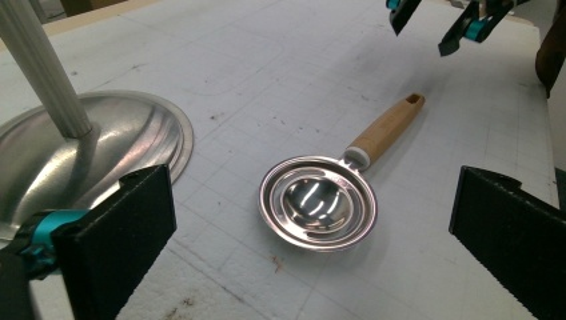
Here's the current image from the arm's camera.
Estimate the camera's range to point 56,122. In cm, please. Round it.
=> 18 cm
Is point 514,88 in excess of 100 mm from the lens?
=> Yep
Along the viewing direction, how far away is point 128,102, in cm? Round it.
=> 24 cm
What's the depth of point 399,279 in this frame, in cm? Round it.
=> 16 cm
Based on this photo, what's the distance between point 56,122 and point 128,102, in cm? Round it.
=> 6 cm
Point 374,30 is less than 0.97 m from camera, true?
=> Yep
